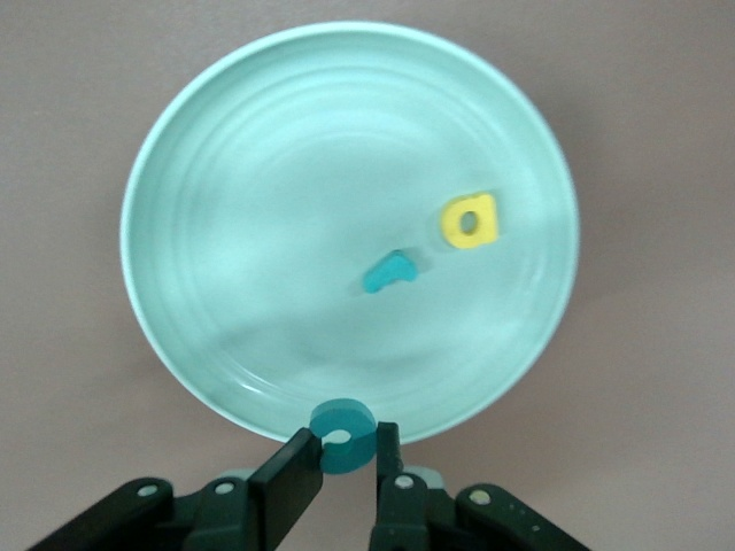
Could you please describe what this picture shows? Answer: A black gripper holds a blue-green curved piece at the edge of a pale green plate, which has a yellow letter-shaped piece and a small blue piece on it, all on a brownish-grey surface.
distance camera the surface at <360, 382> Answer: 23.9cm
Depth-wise, the surface at <711, 530> or the surface at <701, 94>: which comes first? Answer: the surface at <701, 94>
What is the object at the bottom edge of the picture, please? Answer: It is a black gripper with two fingers.
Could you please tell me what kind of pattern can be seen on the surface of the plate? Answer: The plate has faint concentric rings on it.
What's the depth of the surface at <248, 515> in this frame? Answer: 10.1cm
Range to the green plate at <231, 172>? Answer: 19.5cm
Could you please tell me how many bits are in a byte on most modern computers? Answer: Eight bits
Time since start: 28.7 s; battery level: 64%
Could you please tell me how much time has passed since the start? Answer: 28.7 s
